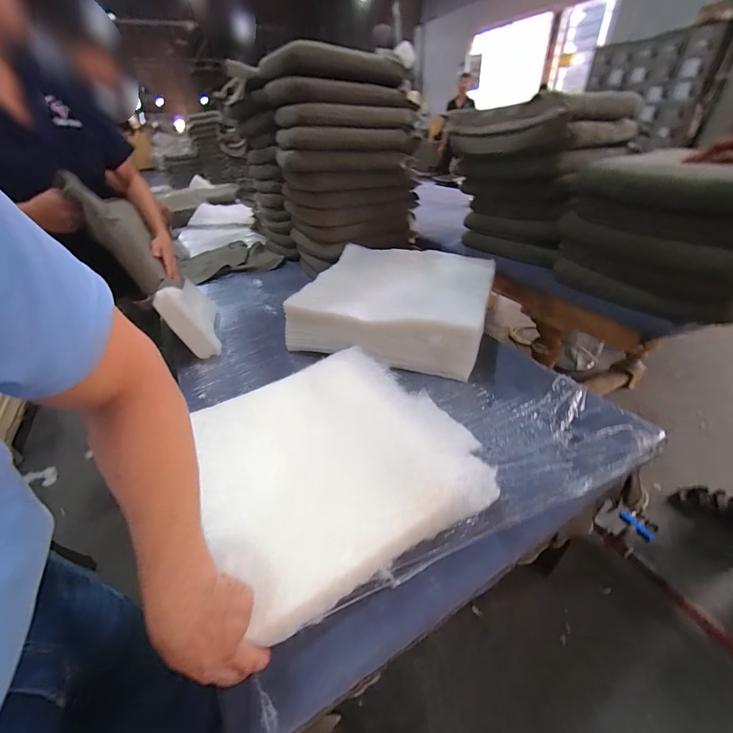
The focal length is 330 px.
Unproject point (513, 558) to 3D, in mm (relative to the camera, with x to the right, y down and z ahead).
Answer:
(237, 308, 525)

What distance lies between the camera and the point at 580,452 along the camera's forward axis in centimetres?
65.2

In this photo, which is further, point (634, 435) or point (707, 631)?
point (707, 631)

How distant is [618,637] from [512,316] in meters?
1.800

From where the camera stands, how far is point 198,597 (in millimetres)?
334

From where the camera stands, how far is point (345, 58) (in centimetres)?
103.8

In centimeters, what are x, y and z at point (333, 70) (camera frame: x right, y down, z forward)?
(-10.7, -95.1, 104.8)

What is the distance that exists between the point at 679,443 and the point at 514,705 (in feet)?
4.100

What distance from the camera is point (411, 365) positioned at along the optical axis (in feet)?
2.918

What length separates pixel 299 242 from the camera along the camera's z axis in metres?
1.529

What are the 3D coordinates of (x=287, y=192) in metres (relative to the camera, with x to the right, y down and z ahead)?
(-0.351, -0.777, 1.455)

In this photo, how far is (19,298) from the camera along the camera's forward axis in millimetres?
207

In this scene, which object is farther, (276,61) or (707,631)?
(276,61)

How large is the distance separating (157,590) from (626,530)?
4.286 ft

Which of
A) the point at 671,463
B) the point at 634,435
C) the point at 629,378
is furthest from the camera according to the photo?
the point at 629,378

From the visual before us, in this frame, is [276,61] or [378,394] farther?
[276,61]

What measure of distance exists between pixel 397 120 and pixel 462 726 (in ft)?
5.682

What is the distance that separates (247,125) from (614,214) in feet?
4.905

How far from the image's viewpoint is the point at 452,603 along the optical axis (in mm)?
475

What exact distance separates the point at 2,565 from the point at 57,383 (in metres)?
0.135

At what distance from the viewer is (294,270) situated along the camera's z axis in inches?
64.33

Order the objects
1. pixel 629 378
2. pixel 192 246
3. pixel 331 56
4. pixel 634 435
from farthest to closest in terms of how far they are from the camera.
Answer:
pixel 192 246
pixel 629 378
pixel 331 56
pixel 634 435

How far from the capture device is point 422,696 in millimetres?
839
